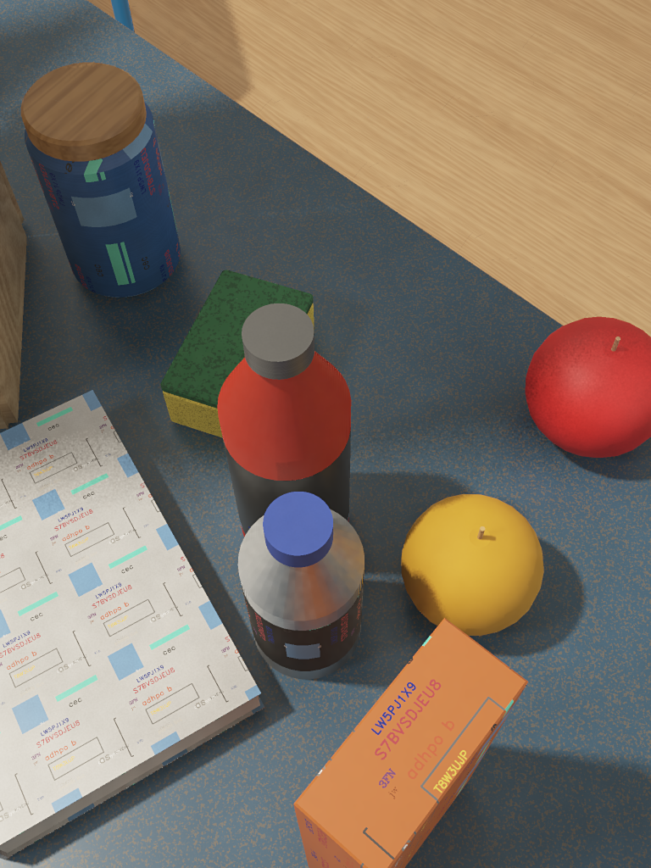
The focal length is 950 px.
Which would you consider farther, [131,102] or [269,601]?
[131,102]

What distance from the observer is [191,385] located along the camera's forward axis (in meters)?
0.550

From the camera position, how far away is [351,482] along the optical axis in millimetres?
563

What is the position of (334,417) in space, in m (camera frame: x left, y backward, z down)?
(-0.004, -0.427, -0.007)

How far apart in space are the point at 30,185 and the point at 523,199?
1370 millimetres

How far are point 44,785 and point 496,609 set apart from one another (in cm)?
23.2

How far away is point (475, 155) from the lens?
1.948m

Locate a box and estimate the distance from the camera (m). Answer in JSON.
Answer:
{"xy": [408, 756], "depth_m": 0.313}

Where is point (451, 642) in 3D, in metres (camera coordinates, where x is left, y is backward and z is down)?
(-0.044, -0.332, 0.073)

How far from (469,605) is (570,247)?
4.851 ft

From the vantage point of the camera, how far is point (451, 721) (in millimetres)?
318

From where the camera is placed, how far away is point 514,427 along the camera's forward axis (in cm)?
58.1

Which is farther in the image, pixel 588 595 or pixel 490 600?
pixel 588 595

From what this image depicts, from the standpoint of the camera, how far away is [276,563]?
41.4cm

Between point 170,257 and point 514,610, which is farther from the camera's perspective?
point 170,257

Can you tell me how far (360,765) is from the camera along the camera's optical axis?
0.311 m

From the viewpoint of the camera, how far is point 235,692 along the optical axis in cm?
47.3

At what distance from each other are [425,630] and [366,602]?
0.036 meters

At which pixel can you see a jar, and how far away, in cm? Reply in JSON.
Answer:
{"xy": [102, 177], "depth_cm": 53.8}
